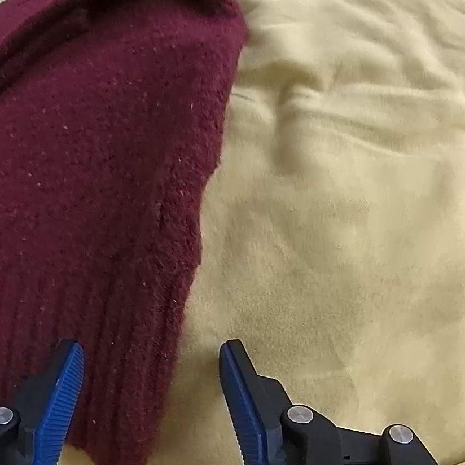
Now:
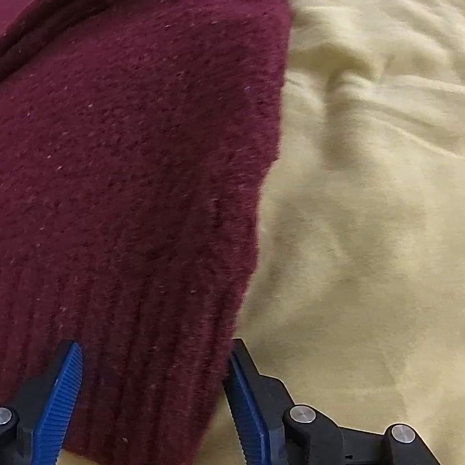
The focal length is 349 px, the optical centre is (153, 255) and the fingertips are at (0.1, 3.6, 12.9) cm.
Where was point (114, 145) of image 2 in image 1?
[85, 162]
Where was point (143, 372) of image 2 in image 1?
[107, 359]
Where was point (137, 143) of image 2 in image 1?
[105, 160]
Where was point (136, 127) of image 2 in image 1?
[104, 145]
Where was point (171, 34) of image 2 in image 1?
[137, 58]
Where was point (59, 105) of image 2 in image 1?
[38, 127]
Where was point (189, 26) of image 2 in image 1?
[153, 50]
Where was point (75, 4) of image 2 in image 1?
[53, 30]
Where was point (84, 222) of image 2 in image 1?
[60, 232]
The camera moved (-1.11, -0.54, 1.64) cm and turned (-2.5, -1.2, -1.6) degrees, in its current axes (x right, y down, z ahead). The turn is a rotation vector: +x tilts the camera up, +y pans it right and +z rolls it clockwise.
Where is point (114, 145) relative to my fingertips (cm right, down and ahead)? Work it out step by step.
In image 1: (85, 162)
Lens distortion: too large to triangulate
Depth ≈ 14.1 cm
Right of the camera ≈ -1.6 cm
Down from the camera ≈ -4.6 cm
Offset = (right, down, depth) − fingertips = (-1.6, -4.6, 14.1) − (0.1, 3.6, 12.9) = (-1.7, -8.2, 1.2) cm
Would closing now pinch that exact spot? no
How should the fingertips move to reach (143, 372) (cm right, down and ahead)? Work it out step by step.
In image 1: (107, 359)
Lens distortion: small
With the camera's turn undone = (107, 359) rotated by (2.5, 1.2, 1.6) degrees = (112, 341)
Shift in x = 112 − 143 = -31 px
Pixels from centre = 112 − 153 = -41 px
Depth = (focal length × move right − pixels from centre × move ahead) / shift = (349 × (-1.11) − (-41) × 1.64) / (-31) = (-387.39 − (-67.24)) / (-31) = -320.15 / (-31) = 10.3 cm
Right of the camera = (x − centre x) × depth / focal length = (143 − 153) × 10.3 / 349 = -0.3 cm
Down from the camera = (y − centre y) × depth / focal length = (372 − 255) × 10.3 / 349 = 3.5 cm
Offset = (right, down, depth) − fingertips = (-0.3, 3.5, 10.3) − (0.1, 3.6, 12.9) = (-0.4, -0.1, -2.6) cm
Would closing now pinch that exact spot? maybe
